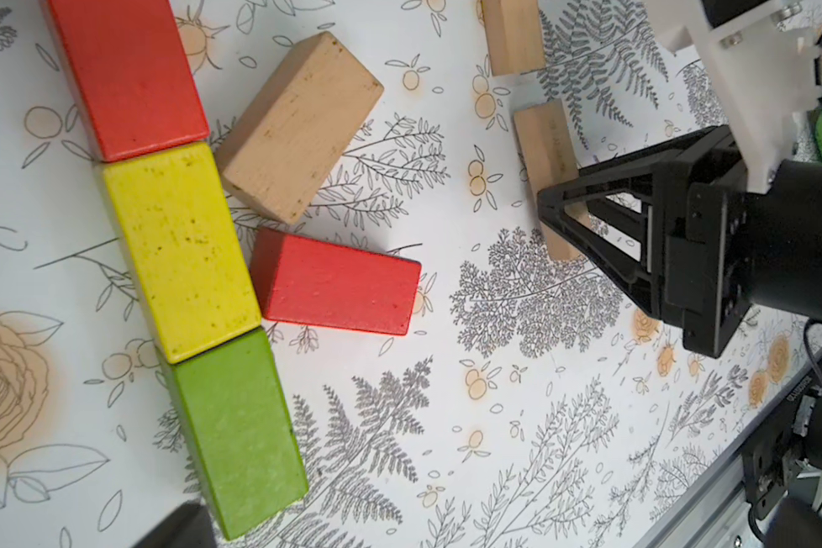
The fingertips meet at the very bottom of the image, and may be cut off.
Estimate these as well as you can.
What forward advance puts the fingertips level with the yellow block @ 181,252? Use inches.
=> 3.4 inches from the fingertips.
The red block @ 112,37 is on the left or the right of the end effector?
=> Should be left.
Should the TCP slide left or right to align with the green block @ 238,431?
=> Looks like left.
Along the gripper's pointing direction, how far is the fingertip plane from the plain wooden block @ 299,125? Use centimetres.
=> Around 12.1 centimetres forward.
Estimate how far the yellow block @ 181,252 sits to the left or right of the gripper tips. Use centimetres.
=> Maybe 9.1 centimetres left.
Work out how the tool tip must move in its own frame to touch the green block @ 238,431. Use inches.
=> It's 3.1 inches left, 2.3 inches down and 2.8 inches forward in the gripper's frame.
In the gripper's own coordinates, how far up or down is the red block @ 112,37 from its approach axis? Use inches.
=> The TCP, moving up or down in the tool frame to center on the red block @ 112,37, needs to go 2.2 inches up.
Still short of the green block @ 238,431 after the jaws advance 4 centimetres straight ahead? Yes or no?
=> yes
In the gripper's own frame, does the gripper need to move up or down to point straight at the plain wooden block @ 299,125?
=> It's up in the gripper's frame.
